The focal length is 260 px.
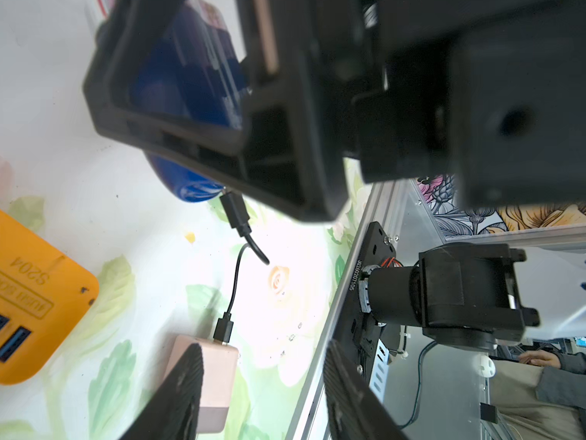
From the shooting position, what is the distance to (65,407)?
126 millimetres

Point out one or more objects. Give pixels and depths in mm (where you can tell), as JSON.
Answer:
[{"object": "blue shaver", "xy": [185, 89]}, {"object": "black cable", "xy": [234, 291]}, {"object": "pink adapter", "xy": [219, 371], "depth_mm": 162}]

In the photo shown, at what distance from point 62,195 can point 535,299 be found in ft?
1.116

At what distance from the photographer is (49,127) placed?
0.450ft

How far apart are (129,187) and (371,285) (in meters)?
0.265

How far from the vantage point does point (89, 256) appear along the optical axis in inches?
5.62

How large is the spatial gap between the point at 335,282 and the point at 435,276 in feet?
0.335

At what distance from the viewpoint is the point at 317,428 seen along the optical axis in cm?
25.3

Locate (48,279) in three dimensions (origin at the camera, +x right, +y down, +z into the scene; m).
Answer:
(-0.112, 0.025, 0.107)

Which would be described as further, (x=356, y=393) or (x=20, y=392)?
(x=20, y=392)

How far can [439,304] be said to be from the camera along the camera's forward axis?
9.82 inches

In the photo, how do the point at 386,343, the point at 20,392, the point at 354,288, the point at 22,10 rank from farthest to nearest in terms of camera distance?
the point at 386,343, the point at 354,288, the point at 22,10, the point at 20,392

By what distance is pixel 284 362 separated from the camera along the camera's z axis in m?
0.238

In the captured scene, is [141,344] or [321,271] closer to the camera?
[141,344]

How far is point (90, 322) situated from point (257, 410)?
143 millimetres

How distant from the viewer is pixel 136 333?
0.508ft

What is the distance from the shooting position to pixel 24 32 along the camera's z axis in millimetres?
135

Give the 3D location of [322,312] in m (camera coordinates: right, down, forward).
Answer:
(0.030, 0.093, 0.289)
